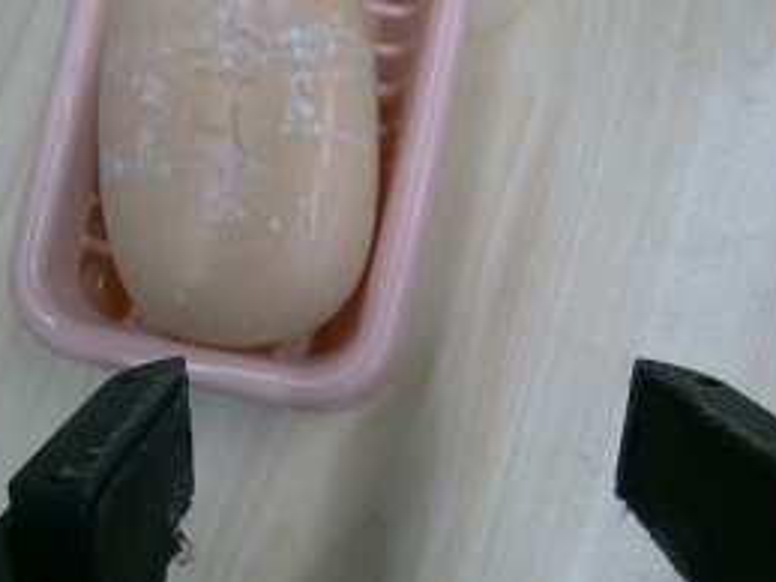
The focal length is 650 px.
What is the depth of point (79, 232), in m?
0.148
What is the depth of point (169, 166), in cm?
12.5
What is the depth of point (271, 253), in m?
0.124
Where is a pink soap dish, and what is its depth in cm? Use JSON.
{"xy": [316, 370], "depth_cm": 13.3}
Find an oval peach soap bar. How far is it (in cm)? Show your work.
Location: (238, 82)
Opposite edges: (100, 174), (376, 174)
Size in the image = 376 - 100 = 276 px
Real size ≈ 5.5 cm
Depth = focal length × real size / size in the image = 650 × 5.5 / 276 = 13.0 cm
